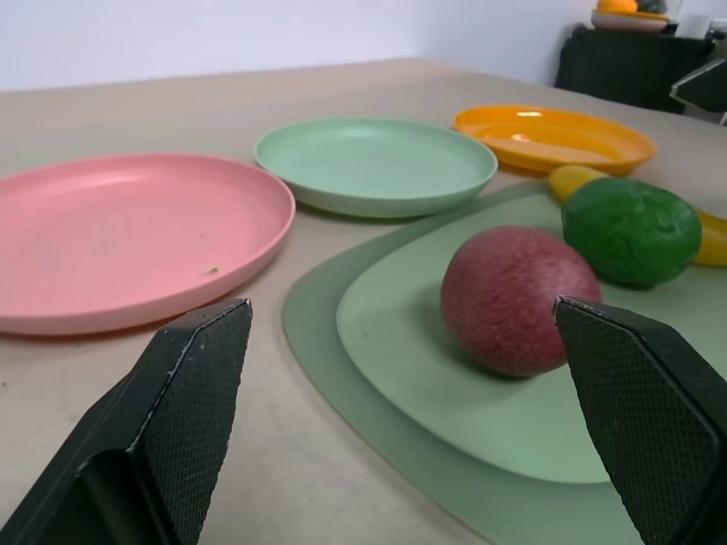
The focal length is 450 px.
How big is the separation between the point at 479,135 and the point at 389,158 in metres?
0.119

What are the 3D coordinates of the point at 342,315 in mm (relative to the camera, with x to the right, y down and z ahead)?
(-10, 19, 212)

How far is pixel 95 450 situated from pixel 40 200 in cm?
32.0

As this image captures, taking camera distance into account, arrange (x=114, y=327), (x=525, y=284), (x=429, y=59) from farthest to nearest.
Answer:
(x=429, y=59), (x=114, y=327), (x=525, y=284)

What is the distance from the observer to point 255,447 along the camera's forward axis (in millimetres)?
158

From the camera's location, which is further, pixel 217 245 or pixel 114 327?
pixel 217 245

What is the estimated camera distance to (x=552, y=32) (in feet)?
3.479

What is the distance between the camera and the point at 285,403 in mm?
172

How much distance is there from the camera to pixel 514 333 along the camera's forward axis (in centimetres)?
15.5

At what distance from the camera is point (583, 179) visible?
0.317 metres

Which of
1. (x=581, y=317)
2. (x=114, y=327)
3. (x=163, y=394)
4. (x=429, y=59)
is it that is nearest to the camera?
(x=163, y=394)

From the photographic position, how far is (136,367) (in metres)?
0.069

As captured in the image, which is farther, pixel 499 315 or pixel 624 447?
pixel 499 315

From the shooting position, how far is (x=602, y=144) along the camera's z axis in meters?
0.452

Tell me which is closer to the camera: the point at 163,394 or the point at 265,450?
the point at 163,394

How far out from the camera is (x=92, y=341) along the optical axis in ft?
0.656

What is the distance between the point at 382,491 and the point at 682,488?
0.323ft

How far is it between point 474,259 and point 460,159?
9.41 inches

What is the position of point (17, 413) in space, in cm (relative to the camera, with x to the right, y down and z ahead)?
(-13.0, 5.2, 16.6)

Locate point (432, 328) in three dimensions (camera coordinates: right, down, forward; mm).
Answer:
(31, 25, 206)

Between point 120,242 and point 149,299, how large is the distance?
101mm

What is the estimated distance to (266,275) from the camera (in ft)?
0.804
